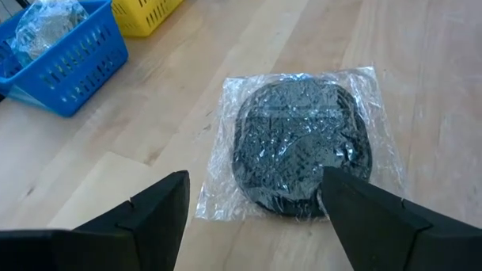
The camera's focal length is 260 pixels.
To bring the tool in line with the blue bin located at (58, 81), nudge it left.
The up/down offset of the blue bin located at (58, 81) from the tool axis, in the tool frame, is 23 mm up.
For the fingertips to be even with the blue bin located at (58, 81), the arm must advance 115 mm.
